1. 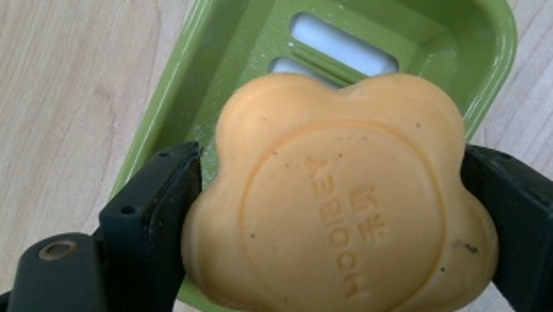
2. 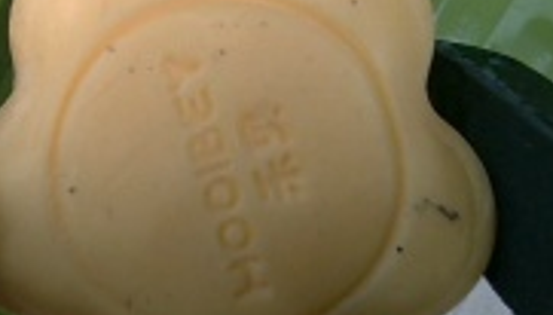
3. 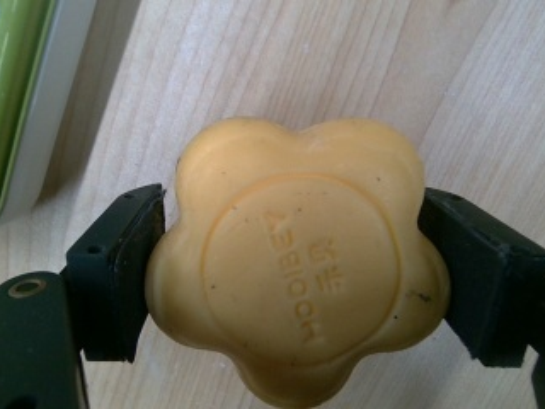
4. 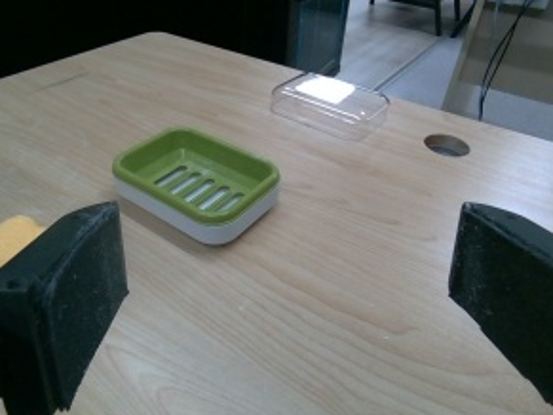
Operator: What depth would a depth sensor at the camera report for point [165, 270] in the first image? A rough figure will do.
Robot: It's 3 in away.
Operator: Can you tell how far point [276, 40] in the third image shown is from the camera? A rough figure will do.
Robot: Around 5 in.
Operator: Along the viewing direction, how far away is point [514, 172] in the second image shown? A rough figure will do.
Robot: Its depth is about 3 in.
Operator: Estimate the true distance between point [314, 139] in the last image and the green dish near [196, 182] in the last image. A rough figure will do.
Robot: Approximately 6 in.
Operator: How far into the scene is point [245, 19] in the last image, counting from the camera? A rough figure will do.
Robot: That's 68 in.
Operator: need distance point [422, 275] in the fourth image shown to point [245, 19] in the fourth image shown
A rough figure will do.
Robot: The distance is about 66 in.
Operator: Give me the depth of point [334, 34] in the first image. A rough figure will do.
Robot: About 5 in.
